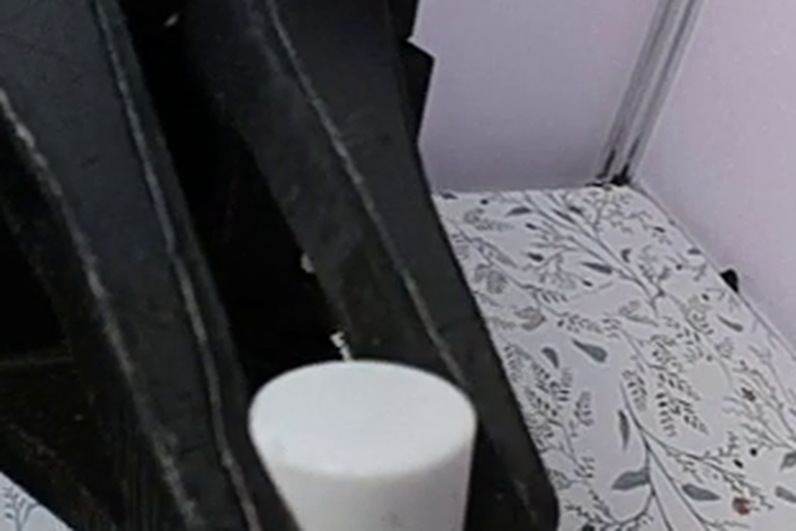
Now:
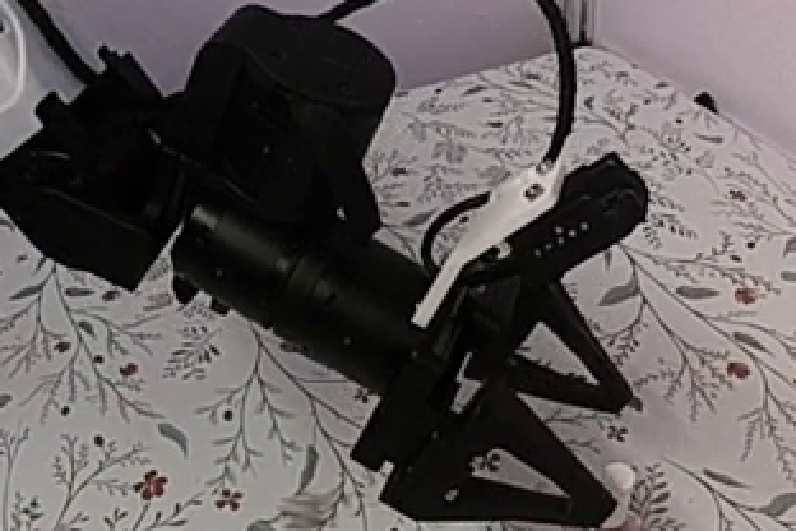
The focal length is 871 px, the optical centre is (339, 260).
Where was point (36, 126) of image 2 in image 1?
moved
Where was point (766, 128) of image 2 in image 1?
[782, 324]
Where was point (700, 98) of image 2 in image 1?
[726, 275]
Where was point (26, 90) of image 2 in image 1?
moved
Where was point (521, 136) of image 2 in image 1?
[559, 278]
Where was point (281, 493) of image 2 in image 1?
out of view
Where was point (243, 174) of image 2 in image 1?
moved
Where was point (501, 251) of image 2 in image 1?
moved
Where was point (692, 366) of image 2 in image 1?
out of view
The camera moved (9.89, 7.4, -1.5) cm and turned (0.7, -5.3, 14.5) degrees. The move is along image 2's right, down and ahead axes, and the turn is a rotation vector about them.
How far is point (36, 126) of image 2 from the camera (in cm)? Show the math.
Match in image 1: it moved, so can't triangulate
Depth by eye ≈ 31.9 cm
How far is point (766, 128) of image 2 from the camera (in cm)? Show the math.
Match in image 1: (782, 324)
Lens distortion: too large to triangulate
Depth by eye ≈ 72.5 cm
